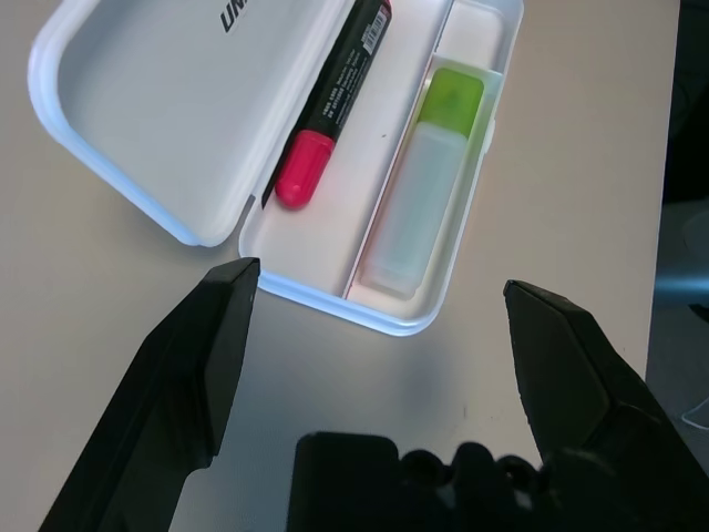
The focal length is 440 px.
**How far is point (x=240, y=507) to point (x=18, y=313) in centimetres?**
11.8 cm

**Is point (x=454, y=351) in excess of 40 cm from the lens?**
no

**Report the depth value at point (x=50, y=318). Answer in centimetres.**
17.6 cm

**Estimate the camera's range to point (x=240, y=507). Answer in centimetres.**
15.6 cm

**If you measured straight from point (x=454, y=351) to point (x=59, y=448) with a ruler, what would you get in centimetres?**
15.3 cm

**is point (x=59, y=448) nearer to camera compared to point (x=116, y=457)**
no

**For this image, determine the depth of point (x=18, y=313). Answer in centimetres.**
17.6 cm

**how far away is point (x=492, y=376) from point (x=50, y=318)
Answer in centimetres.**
17.9 cm

